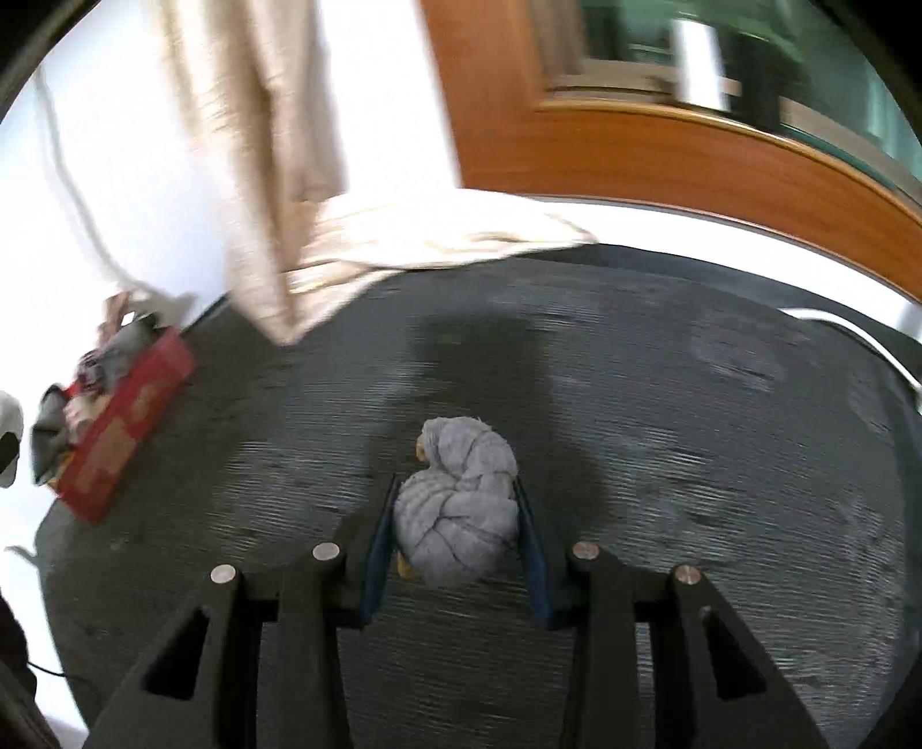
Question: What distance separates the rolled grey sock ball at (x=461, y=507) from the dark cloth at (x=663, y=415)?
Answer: about 14.7 centimeters

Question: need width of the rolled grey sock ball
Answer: about 3.7 centimeters

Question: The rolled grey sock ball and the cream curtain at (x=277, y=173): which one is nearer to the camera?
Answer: the rolled grey sock ball

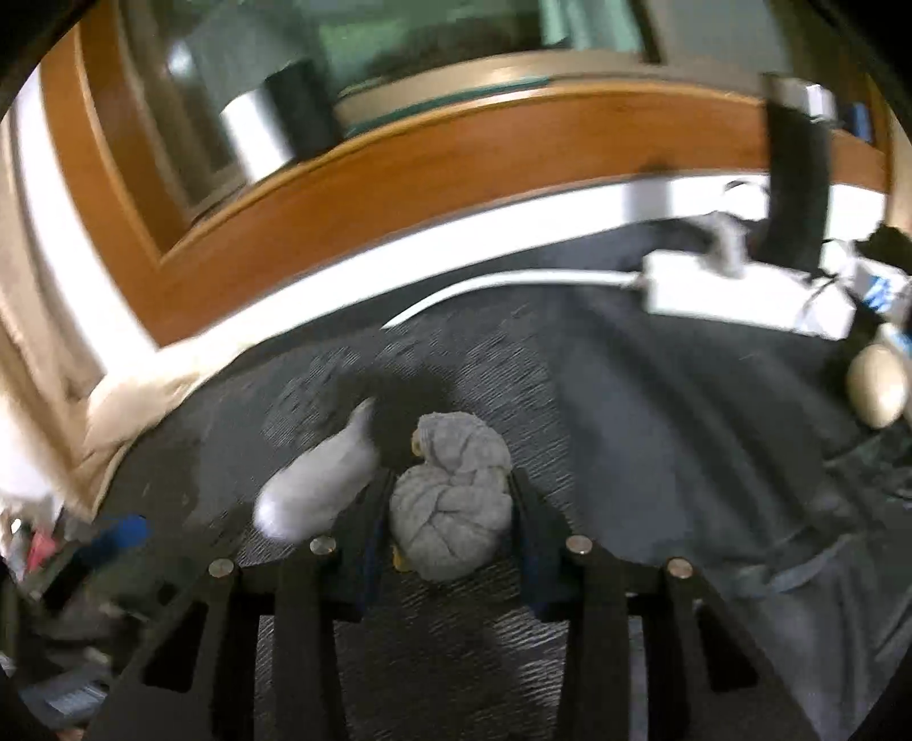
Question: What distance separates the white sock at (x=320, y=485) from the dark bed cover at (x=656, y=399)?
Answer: about 19.2 centimeters

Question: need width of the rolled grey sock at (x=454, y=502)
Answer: about 3.7 centimeters

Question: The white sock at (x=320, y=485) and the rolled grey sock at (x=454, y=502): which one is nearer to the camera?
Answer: the rolled grey sock

